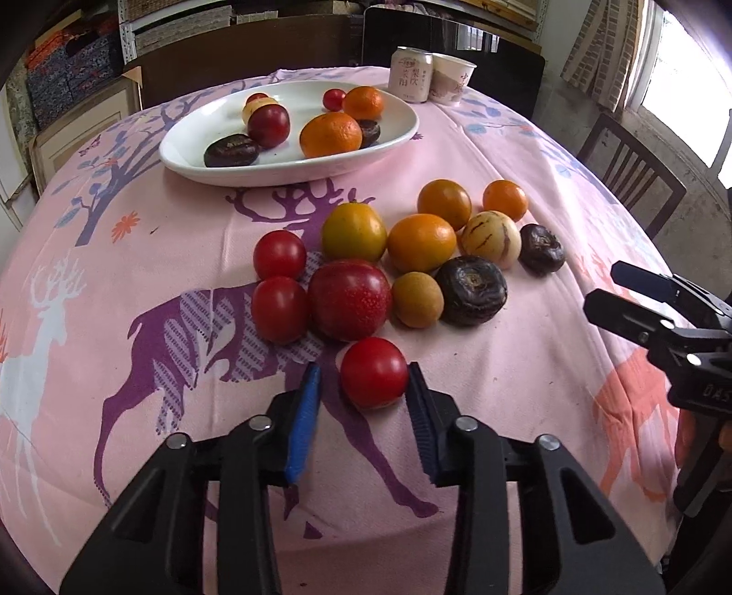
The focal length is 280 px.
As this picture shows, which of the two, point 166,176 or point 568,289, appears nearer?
point 568,289

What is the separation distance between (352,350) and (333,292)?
0.083 ft

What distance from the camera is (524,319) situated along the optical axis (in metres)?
0.154

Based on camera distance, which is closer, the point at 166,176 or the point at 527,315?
the point at 527,315

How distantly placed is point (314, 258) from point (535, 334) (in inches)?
5.61

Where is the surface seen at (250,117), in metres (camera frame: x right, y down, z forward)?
(-0.096, -0.159, 0.192)

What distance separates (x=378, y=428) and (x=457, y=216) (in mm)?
133

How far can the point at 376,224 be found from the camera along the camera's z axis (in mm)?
141

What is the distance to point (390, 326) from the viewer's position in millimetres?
144

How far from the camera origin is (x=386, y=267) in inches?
6.42

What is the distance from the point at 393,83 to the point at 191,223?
1.182 feet

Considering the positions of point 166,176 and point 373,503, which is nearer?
point 373,503

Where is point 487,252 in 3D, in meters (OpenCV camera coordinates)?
(0.077, -0.030, 0.159)

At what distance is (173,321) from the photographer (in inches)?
5.27

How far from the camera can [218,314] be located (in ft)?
0.453

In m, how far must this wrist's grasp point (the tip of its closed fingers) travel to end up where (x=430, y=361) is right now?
0.035

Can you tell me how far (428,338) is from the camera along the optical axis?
0.142m

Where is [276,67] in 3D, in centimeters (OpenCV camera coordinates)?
(-32.3, -87.9, 74.7)

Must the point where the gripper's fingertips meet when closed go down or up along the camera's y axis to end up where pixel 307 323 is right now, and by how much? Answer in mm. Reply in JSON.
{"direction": "up", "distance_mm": 25}

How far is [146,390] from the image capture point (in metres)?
0.111

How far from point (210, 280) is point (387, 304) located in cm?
10.4

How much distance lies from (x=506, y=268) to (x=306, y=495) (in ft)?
0.563

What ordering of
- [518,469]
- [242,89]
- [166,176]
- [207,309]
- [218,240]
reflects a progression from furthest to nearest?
[242,89]
[166,176]
[218,240]
[207,309]
[518,469]

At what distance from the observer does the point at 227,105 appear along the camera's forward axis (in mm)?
258

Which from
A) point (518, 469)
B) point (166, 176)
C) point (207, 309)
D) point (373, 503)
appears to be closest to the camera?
point (518, 469)

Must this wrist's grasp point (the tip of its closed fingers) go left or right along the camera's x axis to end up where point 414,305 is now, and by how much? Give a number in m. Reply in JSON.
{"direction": "right", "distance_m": 0.025}

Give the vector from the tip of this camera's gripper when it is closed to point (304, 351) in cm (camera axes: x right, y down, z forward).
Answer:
(-2.8, -1.1, 0.3)
